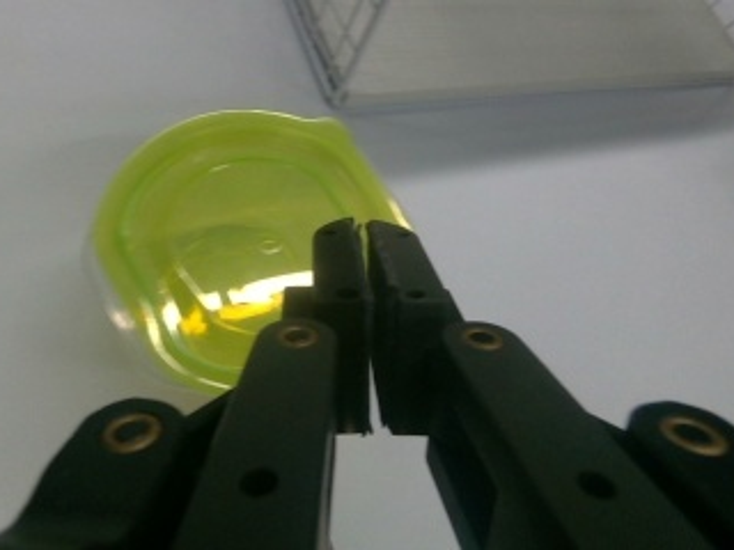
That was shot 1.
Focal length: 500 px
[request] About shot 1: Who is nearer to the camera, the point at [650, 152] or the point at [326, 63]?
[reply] point at [326, 63]
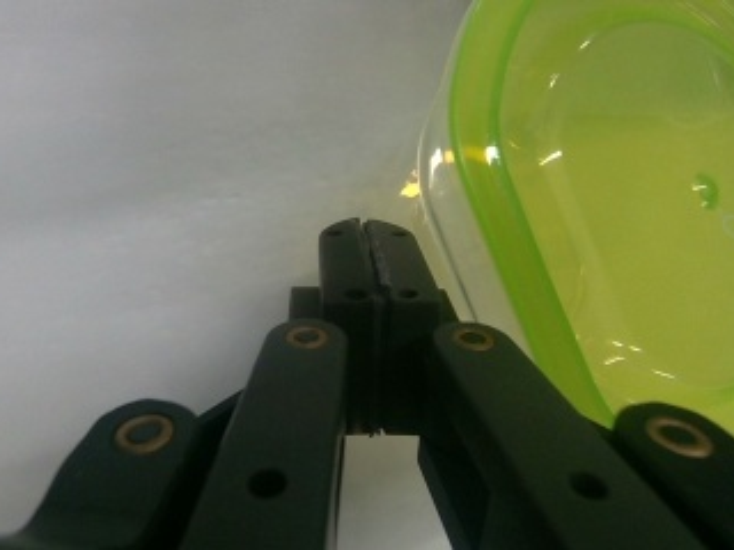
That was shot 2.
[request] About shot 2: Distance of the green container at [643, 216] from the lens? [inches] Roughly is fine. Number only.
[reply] 7
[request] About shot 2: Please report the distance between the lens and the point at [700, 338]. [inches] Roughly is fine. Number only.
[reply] 8
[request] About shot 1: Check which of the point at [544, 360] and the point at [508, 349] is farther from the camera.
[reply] point at [544, 360]
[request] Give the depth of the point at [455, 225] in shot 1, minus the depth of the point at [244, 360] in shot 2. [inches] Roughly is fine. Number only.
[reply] 6
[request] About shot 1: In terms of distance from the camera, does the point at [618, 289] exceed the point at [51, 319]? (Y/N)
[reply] Y.
